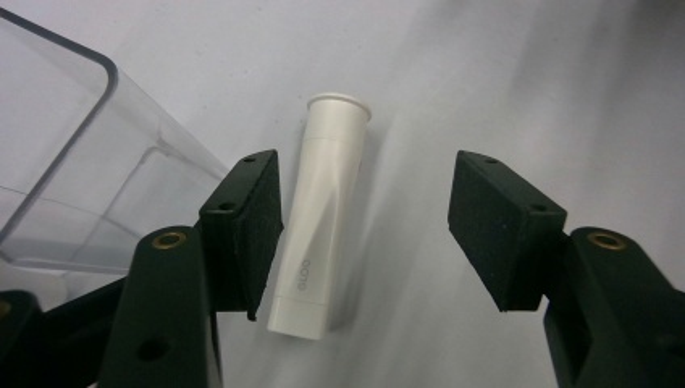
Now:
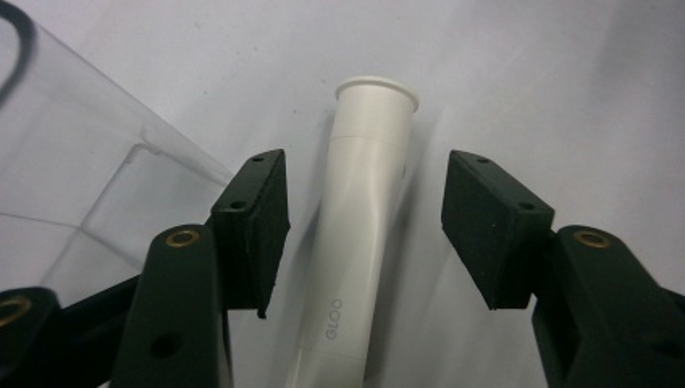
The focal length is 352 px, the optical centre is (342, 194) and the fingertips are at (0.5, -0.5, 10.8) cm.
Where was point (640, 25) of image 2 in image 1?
[545, 52]
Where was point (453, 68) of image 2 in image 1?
[402, 86]
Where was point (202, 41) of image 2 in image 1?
[203, 65]
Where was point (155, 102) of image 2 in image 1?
[167, 113]
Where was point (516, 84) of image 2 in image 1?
[451, 98]
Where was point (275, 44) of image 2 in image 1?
[261, 68]
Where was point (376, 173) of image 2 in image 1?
[336, 166]
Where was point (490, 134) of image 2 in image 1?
[431, 138]
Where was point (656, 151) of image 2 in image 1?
[558, 148]
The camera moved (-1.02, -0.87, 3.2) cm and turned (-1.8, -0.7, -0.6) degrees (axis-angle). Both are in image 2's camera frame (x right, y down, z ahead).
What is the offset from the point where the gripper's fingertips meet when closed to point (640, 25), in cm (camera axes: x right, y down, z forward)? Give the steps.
Same point in image 1: (545, 52)
Lens distortion: small
Corrected for the turn = (545, 52) rotated by (1.8, 0.7, 0.6) degrees = (555, 40)
Parallax in x = 555 − 640 = -85 px
Pixels from centre = 555 − 342 = 213 px
Depth = (focal length × move right − pixels from centre × move ahead) / parallax = (352 × (-1.02) − 213 × 3.2) / (-85) = (-359.04 − 681.6) / (-85) = -1040.64 / (-85) = 12.2 cm
Right of the camera = (x − centre x) × depth / focal length = (640 − 342) × 12.2 / 352 = 10.3 cm
Down from the camera = (y − centre y) × depth / focal length = (25 − 194) × 12.2 / 352 = -5.9 cm
Offset = (right, down, depth) − fingertips = (10.3, -5.9, 12.2) − (0.5, -0.5, 10.8) = (9.8, -5.4, 1.4) cm
Is that point where the fingertips would close? no
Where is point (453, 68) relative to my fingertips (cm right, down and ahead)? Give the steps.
Same point in image 1: (402, 86)
Lens distortion: small
Corrected for the turn = (402, 86) rotated by (1.8, 0.7, 0.6) degrees = (408, 74)
Parallax in x = 408 − 453 = -45 px
Pixels from centre = 408 − 342 = 66 px
Depth = (focal length × move right − pixels from centre × move ahead) / parallax = (352 × (-1.02) − 66 × 3.2) / (-45) = (-359.04 − 211.2) / (-45) = -570.24 / (-45) = 12.7 cm
Right of the camera = (x − centre x) × depth / focal length = (453 − 342) × 12.7 / 352 = 4.0 cm
Down from the camera = (y − centre y) × depth / focal length = (68 − 194) × 12.7 / 352 = -4.5 cm
Offset = (right, down, depth) − fingertips = (4.0, -4.5, 12.7) − (0.5, -0.5, 10.8) = (3.5, -4.0, 1.9) cm
Is that point where the fingertips would close? no
